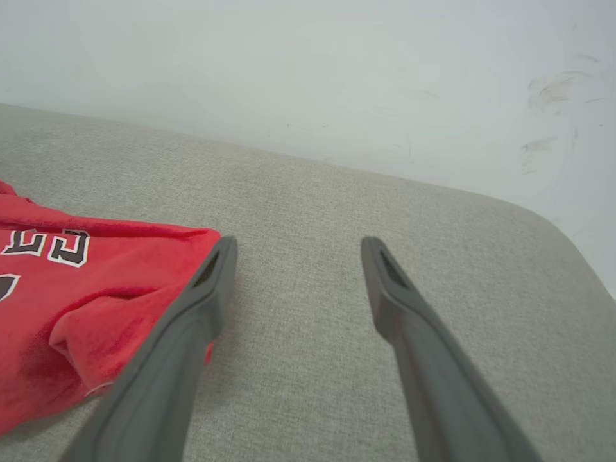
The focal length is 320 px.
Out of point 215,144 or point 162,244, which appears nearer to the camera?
point 162,244

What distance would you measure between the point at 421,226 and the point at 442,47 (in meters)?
0.328

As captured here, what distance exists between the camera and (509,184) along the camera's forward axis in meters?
0.602

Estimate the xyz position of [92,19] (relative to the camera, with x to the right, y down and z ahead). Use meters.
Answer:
(-0.400, -0.393, 0.542)

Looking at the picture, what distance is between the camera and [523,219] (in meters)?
0.407

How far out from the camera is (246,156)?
1.391ft

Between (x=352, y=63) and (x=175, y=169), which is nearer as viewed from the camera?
(x=175, y=169)

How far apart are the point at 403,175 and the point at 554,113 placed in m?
0.257

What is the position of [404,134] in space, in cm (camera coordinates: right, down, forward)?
(17.8, -17.8, 57.9)

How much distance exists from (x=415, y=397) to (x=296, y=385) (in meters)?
0.149

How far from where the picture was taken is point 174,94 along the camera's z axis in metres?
0.605

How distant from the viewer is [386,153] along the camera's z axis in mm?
607

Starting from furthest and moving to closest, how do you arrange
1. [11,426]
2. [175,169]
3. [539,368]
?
[175,169] → [539,368] → [11,426]

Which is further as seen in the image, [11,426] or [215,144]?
[215,144]

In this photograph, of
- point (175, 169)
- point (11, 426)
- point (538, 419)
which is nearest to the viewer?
point (11, 426)

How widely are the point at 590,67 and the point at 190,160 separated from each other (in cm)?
60.5

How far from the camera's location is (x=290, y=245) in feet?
0.939

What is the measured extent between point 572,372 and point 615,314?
0.379 feet

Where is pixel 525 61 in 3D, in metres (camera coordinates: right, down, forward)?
(0.336, -0.261, 0.479)

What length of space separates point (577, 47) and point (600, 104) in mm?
105

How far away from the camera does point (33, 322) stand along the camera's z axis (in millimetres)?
146

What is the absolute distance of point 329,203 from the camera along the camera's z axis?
349mm

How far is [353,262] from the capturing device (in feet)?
0.934
